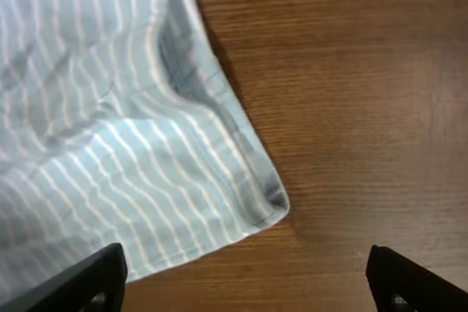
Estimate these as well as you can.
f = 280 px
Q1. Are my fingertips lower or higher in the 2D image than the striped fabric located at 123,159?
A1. Lower.

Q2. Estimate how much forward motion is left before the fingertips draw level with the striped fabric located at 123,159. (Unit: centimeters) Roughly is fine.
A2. ~7 centimeters.

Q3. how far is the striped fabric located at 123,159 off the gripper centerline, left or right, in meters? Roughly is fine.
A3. 0.07 meters left.

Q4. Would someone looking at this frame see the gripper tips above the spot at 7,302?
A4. Yes.

